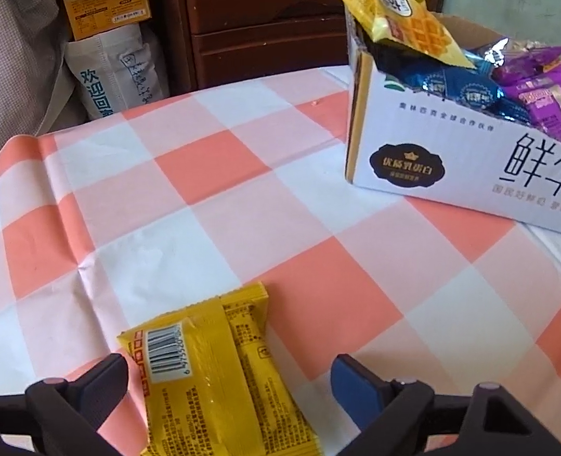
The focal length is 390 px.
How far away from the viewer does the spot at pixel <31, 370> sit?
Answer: ~14.5 cm
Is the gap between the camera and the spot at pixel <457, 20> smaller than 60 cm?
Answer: yes
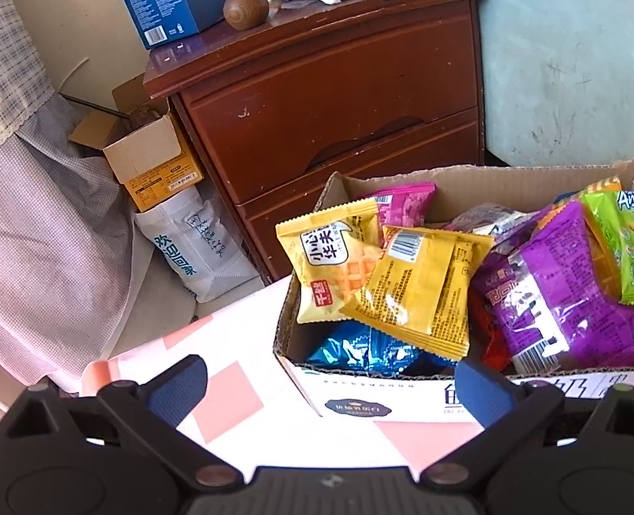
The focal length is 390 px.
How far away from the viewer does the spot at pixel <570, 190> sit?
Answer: ~29.0 cm
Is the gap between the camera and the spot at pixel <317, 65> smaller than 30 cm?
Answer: no
